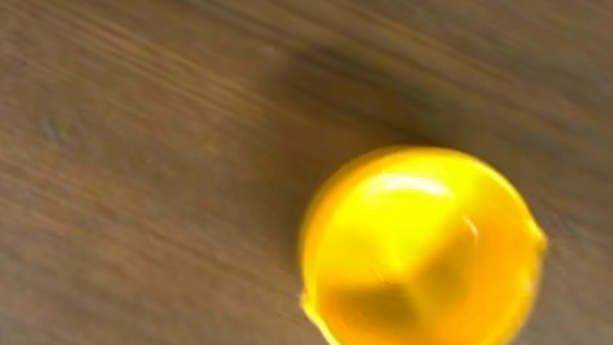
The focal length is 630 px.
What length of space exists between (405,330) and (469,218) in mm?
40

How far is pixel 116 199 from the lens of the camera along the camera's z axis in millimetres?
191

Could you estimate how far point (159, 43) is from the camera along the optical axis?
7.61 inches

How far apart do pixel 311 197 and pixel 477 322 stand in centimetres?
6.4

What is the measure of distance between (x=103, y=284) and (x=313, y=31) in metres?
0.10

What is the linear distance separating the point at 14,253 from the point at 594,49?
197 mm

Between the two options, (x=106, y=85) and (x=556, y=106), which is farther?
(x=556, y=106)

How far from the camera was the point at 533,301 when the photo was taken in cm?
20.9

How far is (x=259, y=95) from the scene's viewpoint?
0.20 meters

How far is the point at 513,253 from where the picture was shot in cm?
19.1

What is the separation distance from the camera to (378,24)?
0.20 meters

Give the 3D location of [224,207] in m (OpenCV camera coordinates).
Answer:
(-0.026, 0.011, 0.195)

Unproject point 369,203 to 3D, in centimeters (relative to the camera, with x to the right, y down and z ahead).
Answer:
(1.9, 1.0, 19.5)

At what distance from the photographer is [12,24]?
7.37 inches

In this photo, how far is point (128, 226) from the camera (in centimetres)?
19.1

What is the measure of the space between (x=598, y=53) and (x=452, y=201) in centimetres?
7.2

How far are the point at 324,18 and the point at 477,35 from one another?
0.163ft

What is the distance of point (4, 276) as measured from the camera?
186 mm

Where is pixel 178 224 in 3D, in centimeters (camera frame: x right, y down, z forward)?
(-4.0, 1.6, 19.3)

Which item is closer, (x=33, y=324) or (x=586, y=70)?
(x=33, y=324)
